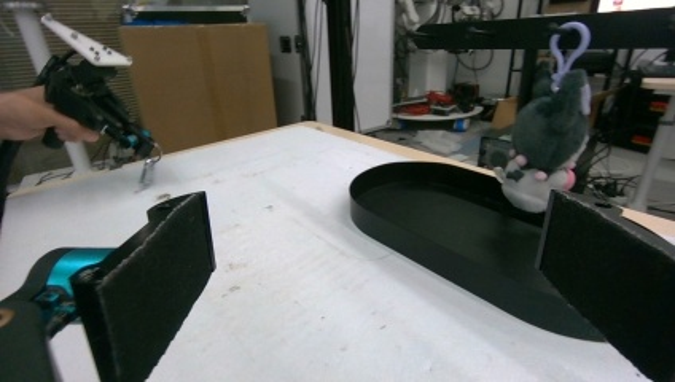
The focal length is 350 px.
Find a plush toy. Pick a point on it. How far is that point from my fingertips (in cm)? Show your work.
Where the fingertips would meet: pixel (364, 210), depth ≈ 11.2 cm
Plush toy: pixel (550, 136), depth ≈ 27.1 cm
Ahead = object depth − fingertip depth = 27.1 − 11.2 = 15.9 cm
Right of the fingertips ≈ 15.9 cm
Down from the fingertips ≈ -4.9 cm
Distance = √(ahead² + right² + down²) = √(15.9² + 15.9² + (-4.9)²) = 23.0 cm
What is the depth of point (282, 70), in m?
2.43
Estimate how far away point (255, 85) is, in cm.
208.1
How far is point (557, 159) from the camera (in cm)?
27.9
